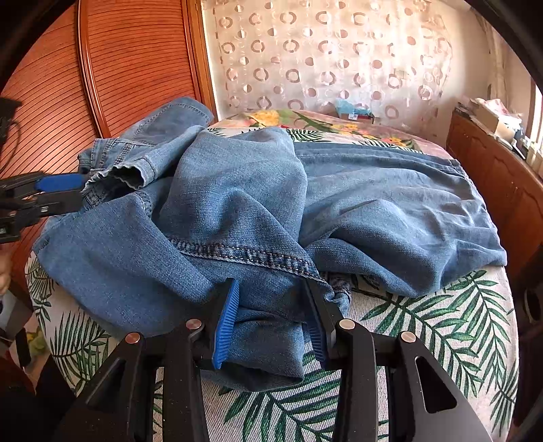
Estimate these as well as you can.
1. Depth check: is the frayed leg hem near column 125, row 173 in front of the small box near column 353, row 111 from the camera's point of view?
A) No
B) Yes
B)
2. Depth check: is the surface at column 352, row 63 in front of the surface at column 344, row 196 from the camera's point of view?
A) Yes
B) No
B)
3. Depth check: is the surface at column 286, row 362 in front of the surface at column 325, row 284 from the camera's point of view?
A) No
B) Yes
B)
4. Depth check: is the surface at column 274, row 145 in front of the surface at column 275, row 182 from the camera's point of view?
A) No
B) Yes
A)
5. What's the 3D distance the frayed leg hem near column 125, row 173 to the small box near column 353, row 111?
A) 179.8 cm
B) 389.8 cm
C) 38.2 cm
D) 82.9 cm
A)
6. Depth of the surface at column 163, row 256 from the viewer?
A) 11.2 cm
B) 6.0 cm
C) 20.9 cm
A)
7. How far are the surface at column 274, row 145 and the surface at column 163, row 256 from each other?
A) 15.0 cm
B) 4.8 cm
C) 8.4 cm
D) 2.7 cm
A)
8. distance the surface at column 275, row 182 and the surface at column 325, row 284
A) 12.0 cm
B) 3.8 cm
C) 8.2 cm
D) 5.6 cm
C)
